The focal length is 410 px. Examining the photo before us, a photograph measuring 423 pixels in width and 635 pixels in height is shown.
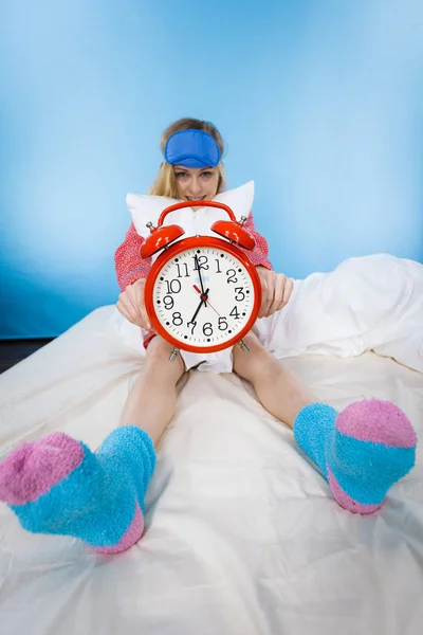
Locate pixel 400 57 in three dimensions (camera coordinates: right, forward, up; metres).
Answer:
(1.04, 2.28, 1.43)

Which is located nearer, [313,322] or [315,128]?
[313,322]

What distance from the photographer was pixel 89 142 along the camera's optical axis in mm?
2322

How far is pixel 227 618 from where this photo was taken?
50cm

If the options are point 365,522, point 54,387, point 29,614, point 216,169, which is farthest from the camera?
point 216,169

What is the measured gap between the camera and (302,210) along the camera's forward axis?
249cm

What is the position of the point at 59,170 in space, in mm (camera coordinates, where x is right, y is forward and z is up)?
(-864, 2352, 834)

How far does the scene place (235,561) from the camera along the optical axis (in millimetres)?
578

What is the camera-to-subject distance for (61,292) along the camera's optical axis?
2.52 meters

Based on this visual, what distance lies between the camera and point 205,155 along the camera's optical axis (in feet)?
3.70

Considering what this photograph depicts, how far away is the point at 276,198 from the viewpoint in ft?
8.07

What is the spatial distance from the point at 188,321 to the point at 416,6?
245 centimetres

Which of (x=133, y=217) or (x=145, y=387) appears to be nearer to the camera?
(x=145, y=387)

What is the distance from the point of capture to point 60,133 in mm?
2305

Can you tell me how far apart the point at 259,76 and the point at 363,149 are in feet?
2.37

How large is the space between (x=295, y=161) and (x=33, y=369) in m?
1.89

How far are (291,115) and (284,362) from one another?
1675mm

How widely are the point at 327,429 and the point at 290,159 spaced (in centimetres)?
204

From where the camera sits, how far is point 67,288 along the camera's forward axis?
2521 mm

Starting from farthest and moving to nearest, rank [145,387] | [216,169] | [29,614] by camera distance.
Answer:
[216,169]
[145,387]
[29,614]

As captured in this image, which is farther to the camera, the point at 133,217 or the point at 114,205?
the point at 114,205

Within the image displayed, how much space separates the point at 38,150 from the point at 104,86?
509 millimetres

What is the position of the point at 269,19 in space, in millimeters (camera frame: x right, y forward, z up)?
(307, 2197, 1584)
